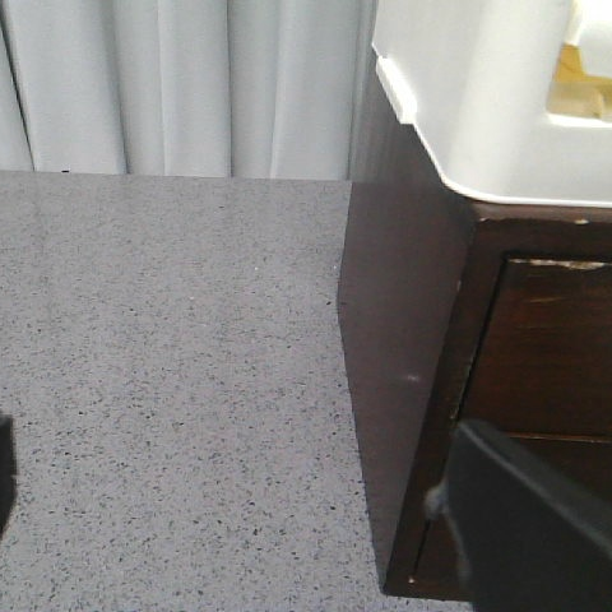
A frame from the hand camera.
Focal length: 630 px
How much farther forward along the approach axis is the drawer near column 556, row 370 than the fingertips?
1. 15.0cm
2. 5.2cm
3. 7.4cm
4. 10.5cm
4. 10.5cm

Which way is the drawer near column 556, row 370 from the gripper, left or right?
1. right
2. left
1. right

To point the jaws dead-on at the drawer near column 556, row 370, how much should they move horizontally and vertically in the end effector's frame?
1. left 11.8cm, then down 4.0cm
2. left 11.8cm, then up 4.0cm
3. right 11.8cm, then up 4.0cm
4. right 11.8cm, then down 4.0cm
4. right 11.8cm, then down 4.0cm

